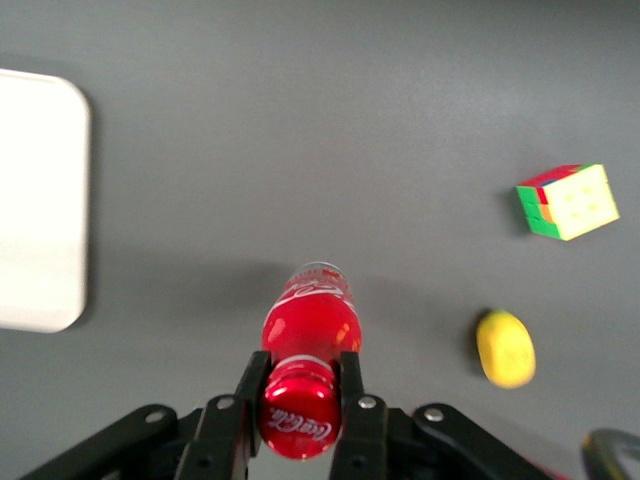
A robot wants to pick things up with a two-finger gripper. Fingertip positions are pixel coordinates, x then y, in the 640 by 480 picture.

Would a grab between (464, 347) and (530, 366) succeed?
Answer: Yes

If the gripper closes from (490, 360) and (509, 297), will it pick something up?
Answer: No

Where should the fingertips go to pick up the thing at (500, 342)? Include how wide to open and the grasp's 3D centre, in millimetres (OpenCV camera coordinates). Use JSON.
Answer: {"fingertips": [[467, 365], [534, 330]], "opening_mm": 80, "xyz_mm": [188, 115, 409]}

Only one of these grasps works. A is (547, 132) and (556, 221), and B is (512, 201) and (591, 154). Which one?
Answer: B

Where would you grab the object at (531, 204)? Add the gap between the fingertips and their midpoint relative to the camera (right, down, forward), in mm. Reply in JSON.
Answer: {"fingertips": [[558, 244], [574, 156]], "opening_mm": 89, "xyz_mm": [244, -40, 385]}

